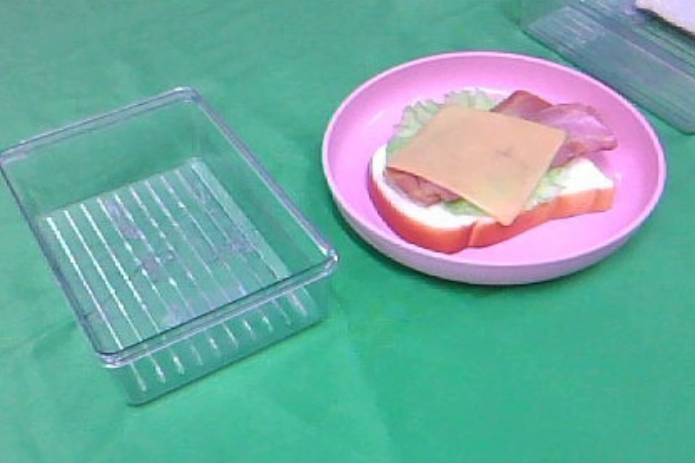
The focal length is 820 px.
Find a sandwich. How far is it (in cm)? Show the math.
Pixel: (476, 167)
Endpoints: (371, 196), (609, 130)
Size in the image = sqrt((609 - 371)**2 + (196 - 130)**2) = 247 px
Actual size ~ 15.8 cm
Depth = focal length * actual size / size in the image = 820 * 15.8 / 247 = 52.5 cm
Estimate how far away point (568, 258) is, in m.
0.46
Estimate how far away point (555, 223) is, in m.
0.51
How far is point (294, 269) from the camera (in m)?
0.48
